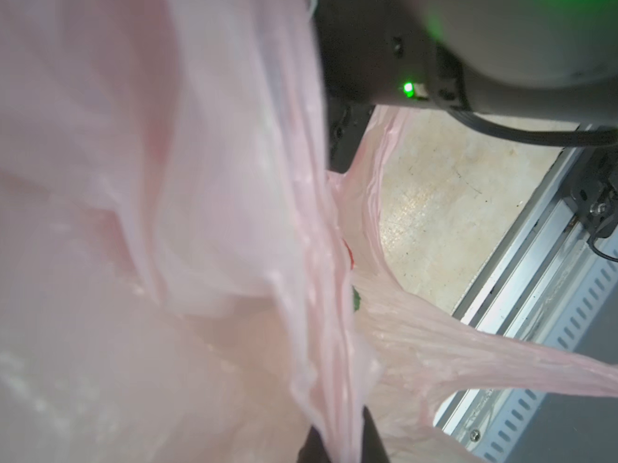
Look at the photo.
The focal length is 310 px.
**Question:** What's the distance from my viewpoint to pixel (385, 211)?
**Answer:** 23.1 cm

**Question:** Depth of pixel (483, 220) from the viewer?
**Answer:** 25.1 cm

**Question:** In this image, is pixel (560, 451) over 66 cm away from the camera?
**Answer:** no

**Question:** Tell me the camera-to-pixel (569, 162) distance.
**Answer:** 26.3 cm

